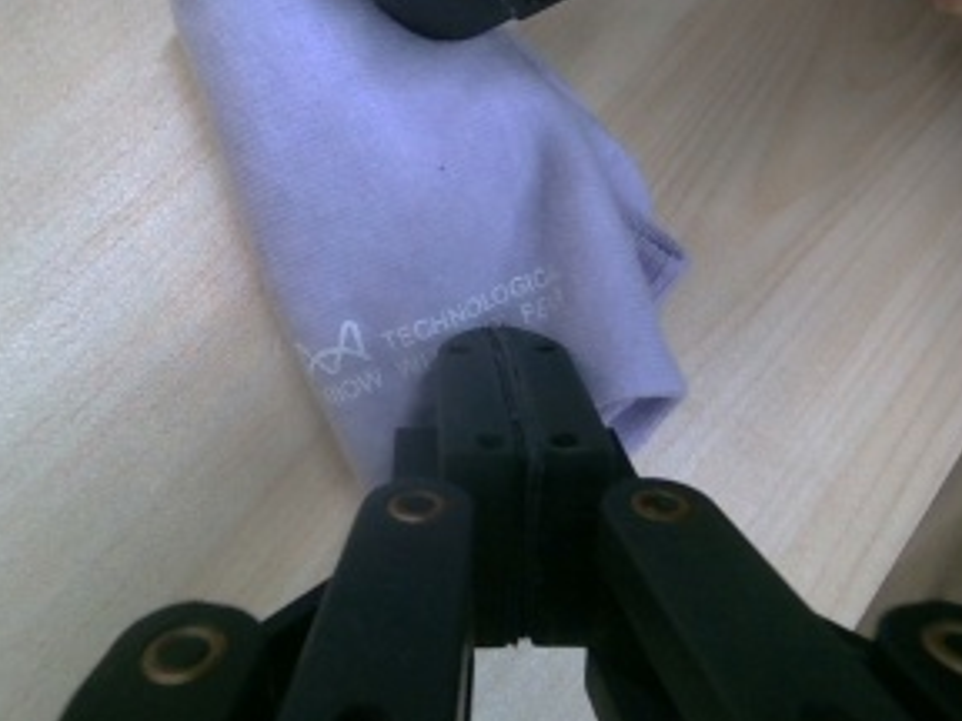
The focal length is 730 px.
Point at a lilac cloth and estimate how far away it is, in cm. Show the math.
Position in the image: (445, 205)
Edges: (258, 245), (595, 126)
Span in the image = √((595 - 258)² + (245 - 126)²) = 357 px
Physical span ≈ 4.6 cm
Distance from the camera = focal length × physical span / span in the image = 730 × 4.6 / 357 = 9.4 cm
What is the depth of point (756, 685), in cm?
4.8
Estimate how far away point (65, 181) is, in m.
0.107
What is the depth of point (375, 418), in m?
0.092
